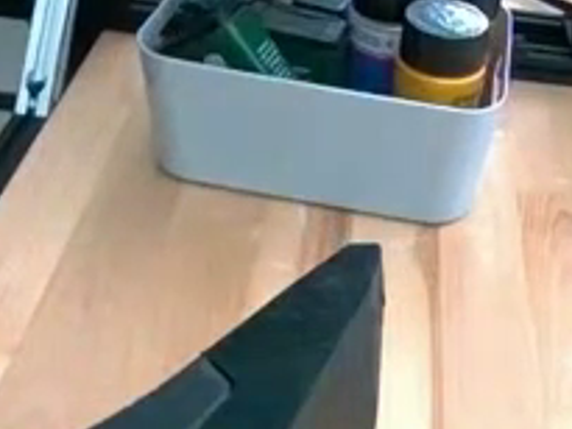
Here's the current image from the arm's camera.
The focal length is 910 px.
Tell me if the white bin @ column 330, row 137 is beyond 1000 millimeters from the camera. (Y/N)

N

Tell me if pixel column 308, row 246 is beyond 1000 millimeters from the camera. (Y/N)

N

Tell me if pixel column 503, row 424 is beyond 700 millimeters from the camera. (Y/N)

N

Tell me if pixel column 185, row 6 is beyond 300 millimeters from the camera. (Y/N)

Y

